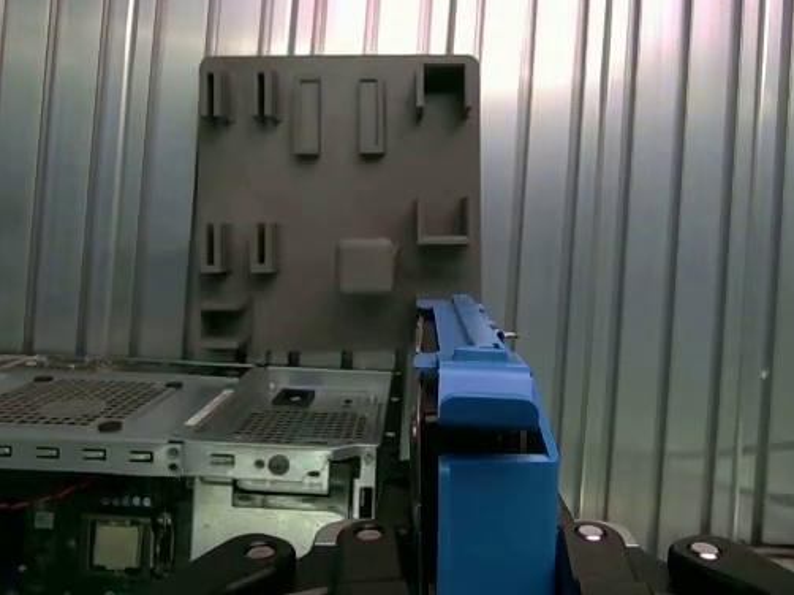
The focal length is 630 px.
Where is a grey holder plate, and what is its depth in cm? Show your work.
Pixel: (337, 208)
Endpoints: (335, 56), (335, 363)
Apparent size = 363 - 56 = 307 px
Physical size ≈ 22.7 cm
Distance from the camera = focal length · physical size / apparent size = 630 · 22.7 / 307 = 46.6 cm
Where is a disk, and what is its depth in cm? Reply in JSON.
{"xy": [475, 453], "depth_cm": 10.6}
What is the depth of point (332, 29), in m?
0.47
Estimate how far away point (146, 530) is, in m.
0.44
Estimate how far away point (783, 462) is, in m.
0.47
